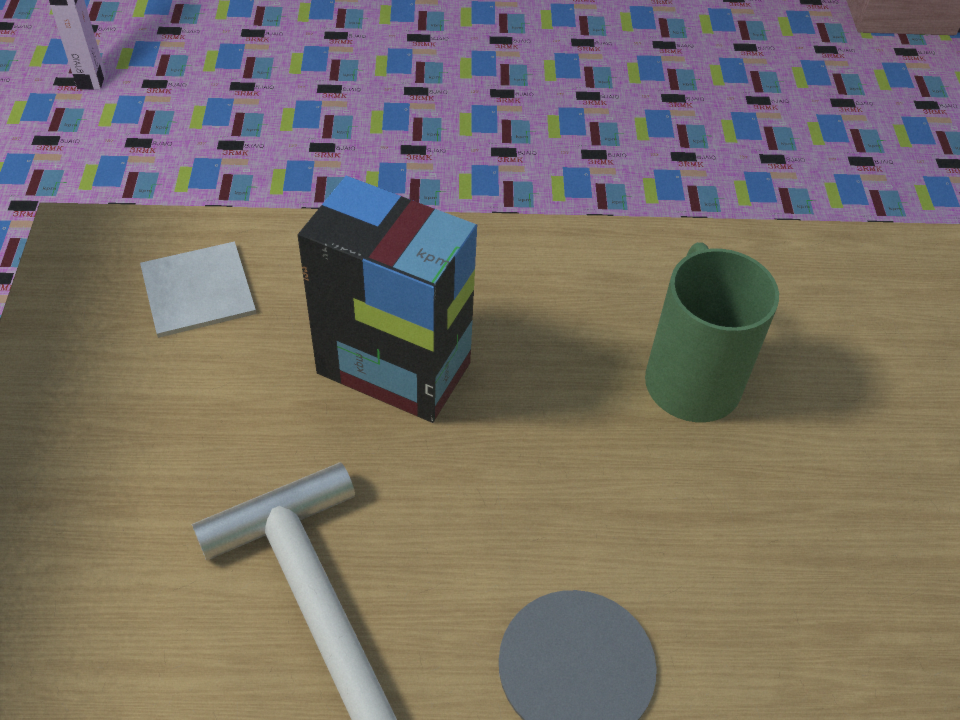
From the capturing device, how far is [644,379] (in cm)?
85.3

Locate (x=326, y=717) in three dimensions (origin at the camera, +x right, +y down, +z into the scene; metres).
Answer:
(-0.097, 0.225, 0.683)

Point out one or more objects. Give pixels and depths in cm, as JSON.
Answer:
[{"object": "tile", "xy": [197, 289], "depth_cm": 88.5}, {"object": "hammer", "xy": [305, 575], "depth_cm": 71.3}]

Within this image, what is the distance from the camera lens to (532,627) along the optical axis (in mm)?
720

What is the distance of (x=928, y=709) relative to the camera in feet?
2.299

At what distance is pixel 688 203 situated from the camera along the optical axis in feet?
6.774

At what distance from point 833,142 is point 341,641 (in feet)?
5.935

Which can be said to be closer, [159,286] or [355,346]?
[355,346]

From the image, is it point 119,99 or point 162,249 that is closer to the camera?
point 162,249

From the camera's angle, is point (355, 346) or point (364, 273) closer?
point (364, 273)

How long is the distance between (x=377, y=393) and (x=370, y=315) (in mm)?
92

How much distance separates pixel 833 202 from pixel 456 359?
4.852ft

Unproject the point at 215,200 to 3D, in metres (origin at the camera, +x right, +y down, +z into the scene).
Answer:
(-0.494, -0.298, 2.022)

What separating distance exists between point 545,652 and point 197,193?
152.6cm

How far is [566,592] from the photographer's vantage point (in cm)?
73.6

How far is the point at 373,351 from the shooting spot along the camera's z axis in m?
0.783

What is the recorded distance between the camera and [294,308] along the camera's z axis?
883mm

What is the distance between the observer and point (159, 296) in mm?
879
